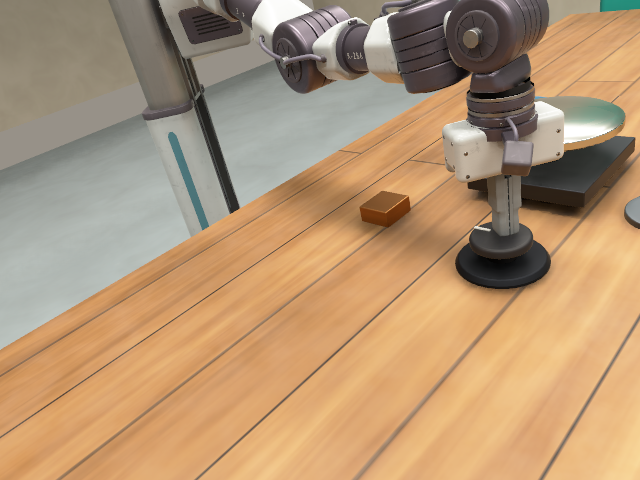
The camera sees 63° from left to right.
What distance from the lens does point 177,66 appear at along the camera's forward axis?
113.3cm

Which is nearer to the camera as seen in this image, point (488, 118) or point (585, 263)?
point (488, 118)

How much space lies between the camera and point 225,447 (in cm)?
45.8

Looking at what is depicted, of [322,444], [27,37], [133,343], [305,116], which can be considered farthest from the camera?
[27,37]

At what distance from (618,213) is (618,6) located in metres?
1.47

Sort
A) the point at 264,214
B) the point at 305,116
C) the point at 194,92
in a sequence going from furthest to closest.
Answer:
the point at 305,116, the point at 194,92, the point at 264,214

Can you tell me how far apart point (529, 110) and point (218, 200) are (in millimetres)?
885

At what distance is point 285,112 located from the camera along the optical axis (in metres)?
4.38

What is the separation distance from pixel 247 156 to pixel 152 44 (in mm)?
2539

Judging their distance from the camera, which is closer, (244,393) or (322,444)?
(322,444)

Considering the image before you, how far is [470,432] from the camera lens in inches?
16.46

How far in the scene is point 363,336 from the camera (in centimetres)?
54.4

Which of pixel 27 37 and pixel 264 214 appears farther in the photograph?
pixel 27 37

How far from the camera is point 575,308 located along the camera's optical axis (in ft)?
1.68

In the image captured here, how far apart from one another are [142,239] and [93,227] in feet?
1.62

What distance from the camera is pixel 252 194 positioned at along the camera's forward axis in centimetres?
301.0

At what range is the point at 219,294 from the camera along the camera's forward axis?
0.67 meters

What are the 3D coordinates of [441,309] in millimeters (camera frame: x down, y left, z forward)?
(74, -130, 555)

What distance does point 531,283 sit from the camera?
555 mm

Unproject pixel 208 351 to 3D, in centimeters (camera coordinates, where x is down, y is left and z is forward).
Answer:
(12.4, 12.4, 57.7)

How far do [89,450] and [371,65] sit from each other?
0.48 meters

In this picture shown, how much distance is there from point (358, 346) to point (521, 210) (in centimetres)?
31.6

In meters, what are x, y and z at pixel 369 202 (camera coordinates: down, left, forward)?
(-0.054, -0.072, 0.752)
